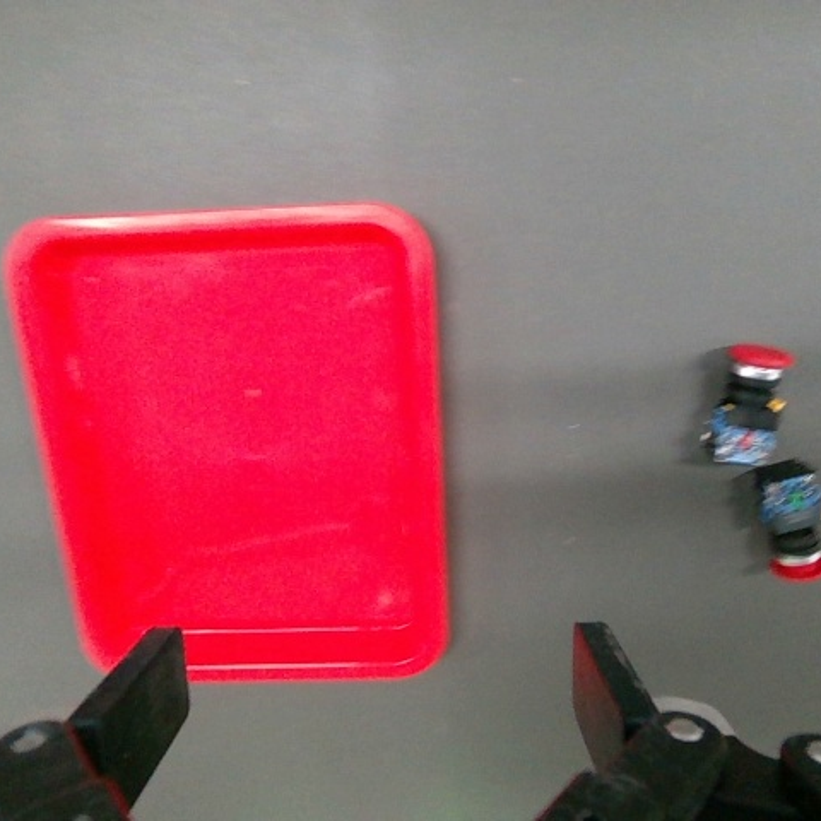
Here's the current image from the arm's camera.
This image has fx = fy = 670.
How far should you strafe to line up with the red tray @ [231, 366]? 12.0 cm left
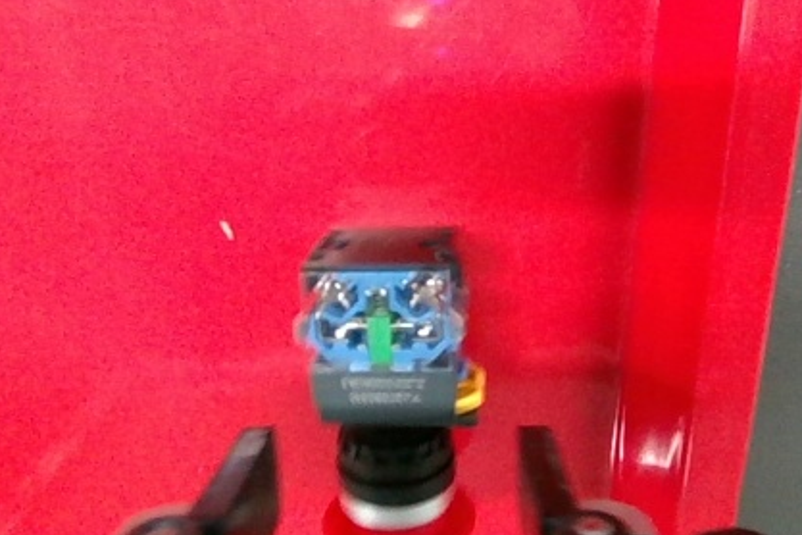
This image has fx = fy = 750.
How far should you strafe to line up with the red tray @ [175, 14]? 5.0 cm left
